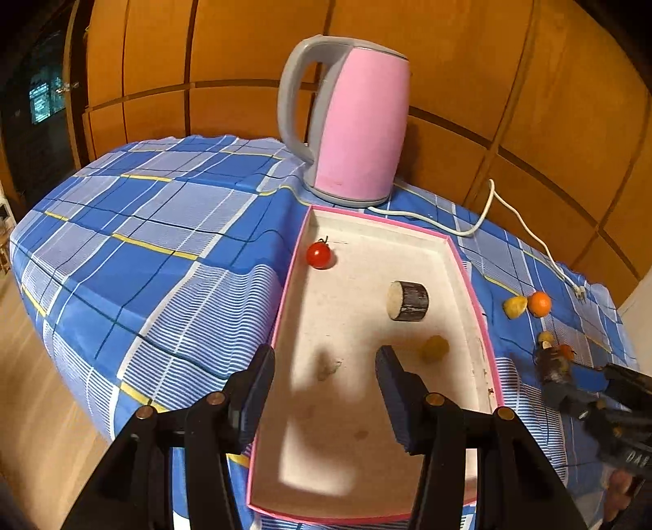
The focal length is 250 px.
the cherry tomato @ (318, 256), width
2.6 centimetres

What distance is there between the cherry tomato @ (318, 256) and the yellow fruit @ (514, 306)?
25.6 centimetres

Range to the pink kettle?
26.1 centimetres

